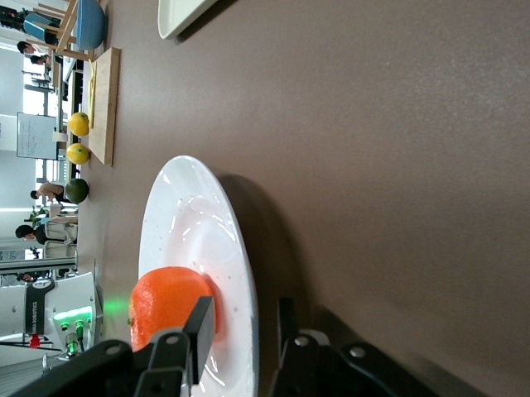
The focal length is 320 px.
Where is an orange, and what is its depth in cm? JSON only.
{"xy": [164, 297], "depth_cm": 22.2}
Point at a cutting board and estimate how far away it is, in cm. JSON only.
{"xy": [108, 64], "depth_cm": 67.0}
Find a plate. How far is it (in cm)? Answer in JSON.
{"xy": [190, 229], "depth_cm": 28.1}
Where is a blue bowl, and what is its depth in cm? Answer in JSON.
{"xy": [91, 16], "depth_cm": 77.2}
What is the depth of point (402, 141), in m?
0.129
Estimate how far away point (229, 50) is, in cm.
25.3
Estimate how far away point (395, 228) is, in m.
0.130
